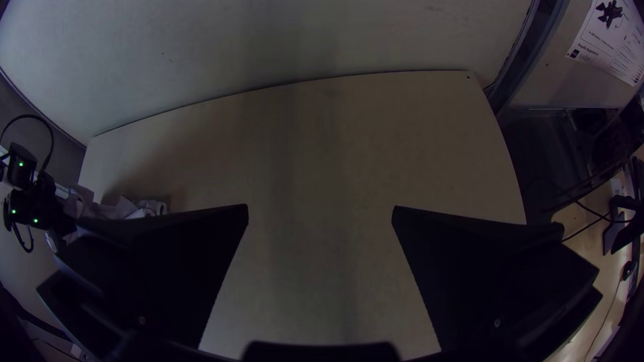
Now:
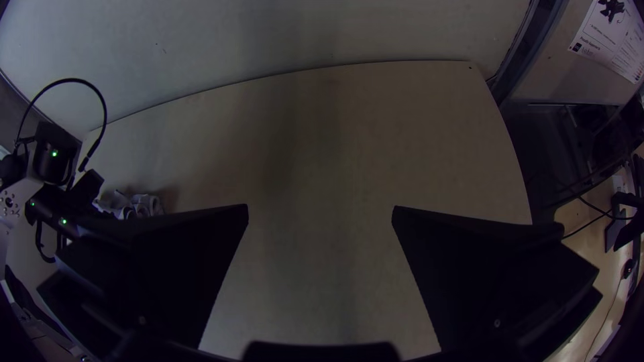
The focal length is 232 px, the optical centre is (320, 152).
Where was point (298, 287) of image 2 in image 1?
[301, 290]
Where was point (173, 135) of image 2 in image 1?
[178, 143]
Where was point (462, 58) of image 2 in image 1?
[459, 67]
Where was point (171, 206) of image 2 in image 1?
[176, 212]
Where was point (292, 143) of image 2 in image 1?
[295, 152]
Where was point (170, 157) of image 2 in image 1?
[175, 165]
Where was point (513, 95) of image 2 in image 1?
[511, 102]
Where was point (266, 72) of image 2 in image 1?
[269, 82]
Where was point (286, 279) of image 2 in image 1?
[289, 282]
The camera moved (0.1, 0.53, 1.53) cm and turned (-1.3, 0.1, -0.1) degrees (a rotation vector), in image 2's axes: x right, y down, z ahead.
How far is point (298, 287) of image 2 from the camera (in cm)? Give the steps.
Match in image 1: (301, 290)
Lens distortion: too large to triangulate
Depth by eye ≈ 26.8 cm
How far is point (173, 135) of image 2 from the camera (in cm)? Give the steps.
Match in image 1: (178, 143)
Lens distortion: too large to triangulate
Depth by eye ≈ 40.7 cm
